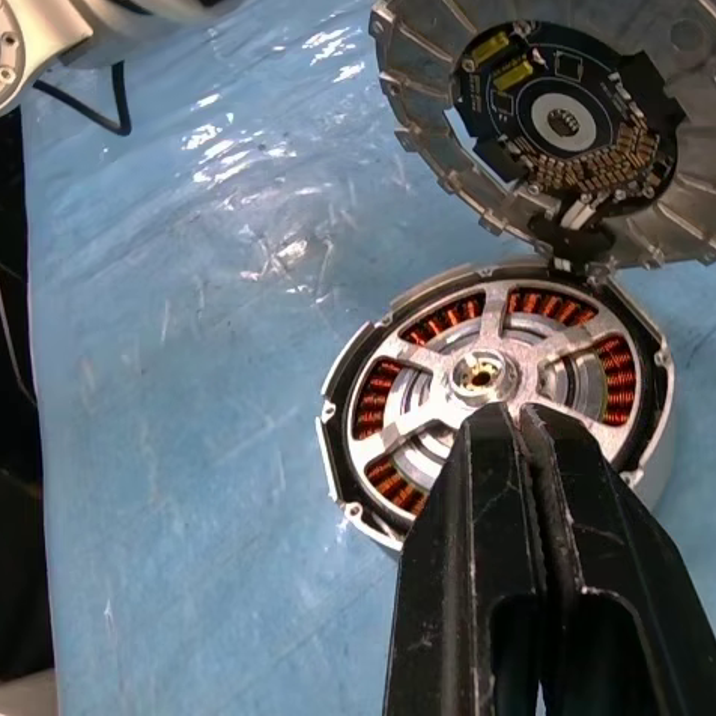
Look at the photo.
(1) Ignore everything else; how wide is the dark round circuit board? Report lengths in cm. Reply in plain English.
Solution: Looks like 5.1 centimeters.
